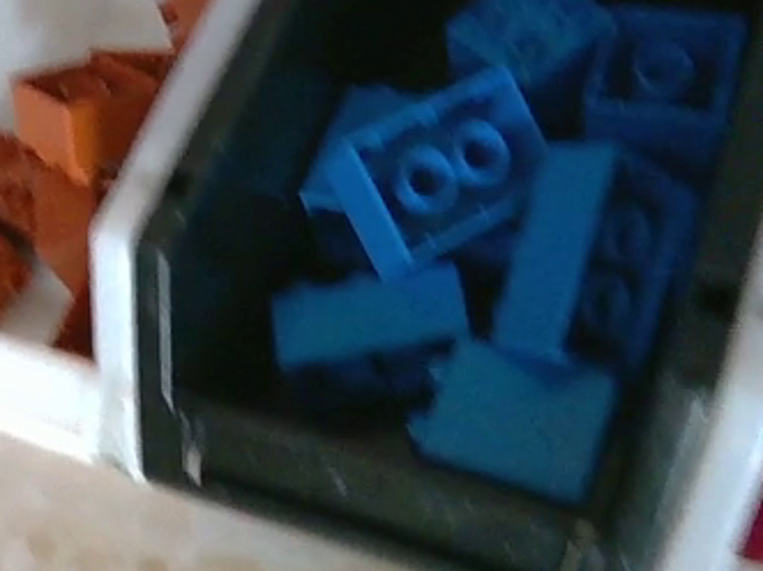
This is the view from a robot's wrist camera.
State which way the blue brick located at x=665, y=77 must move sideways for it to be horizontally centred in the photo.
left
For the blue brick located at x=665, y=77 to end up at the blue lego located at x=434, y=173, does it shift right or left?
left
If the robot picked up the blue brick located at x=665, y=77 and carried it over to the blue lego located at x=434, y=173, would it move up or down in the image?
down
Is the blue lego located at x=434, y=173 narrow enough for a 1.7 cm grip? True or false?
false
